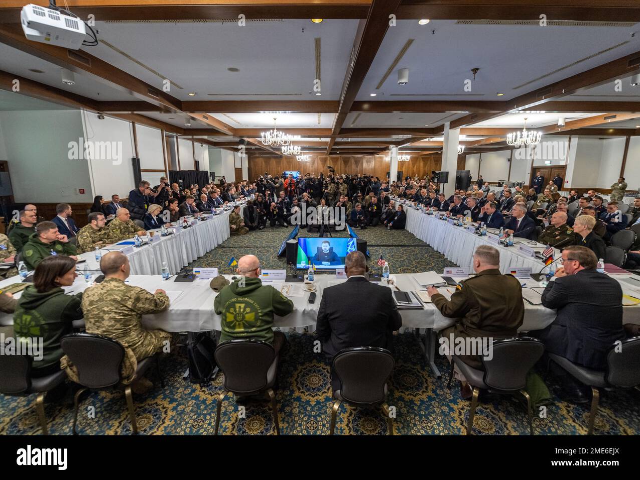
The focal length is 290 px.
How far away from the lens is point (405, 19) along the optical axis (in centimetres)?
305

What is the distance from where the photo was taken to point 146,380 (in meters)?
2.48

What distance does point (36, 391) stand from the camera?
195 cm

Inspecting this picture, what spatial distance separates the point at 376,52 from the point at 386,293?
3373 millimetres

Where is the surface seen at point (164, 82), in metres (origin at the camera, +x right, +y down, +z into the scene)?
(-2.91, -2.96, 5.50)

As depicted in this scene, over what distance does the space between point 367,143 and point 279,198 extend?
319 inches

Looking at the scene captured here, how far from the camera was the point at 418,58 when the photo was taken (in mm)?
4359

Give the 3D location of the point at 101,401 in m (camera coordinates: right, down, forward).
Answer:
(-1.81, 1.34, 2.42)

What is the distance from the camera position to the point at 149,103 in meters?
7.11

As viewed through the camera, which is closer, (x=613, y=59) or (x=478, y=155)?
(x=613, y=59)

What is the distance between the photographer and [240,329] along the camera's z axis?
208 cm

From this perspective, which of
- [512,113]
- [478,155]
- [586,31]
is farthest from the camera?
[478,155]

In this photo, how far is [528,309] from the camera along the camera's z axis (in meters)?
2.46

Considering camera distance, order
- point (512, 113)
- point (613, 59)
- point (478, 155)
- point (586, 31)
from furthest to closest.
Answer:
point (478, 155) > point (512, 113) > point (613, 59) > point (586, 31)

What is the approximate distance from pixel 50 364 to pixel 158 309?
77 cm

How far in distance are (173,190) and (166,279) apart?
7.04 meters

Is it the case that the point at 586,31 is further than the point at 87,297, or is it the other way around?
the point at 586,31

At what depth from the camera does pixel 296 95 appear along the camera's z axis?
6.62 m

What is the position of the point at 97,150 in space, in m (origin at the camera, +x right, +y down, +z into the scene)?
(-5.88, -2.36, 7.72)

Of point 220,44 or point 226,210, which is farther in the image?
point 226,210

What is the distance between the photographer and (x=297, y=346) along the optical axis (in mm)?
3182

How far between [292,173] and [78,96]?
59.9 feet
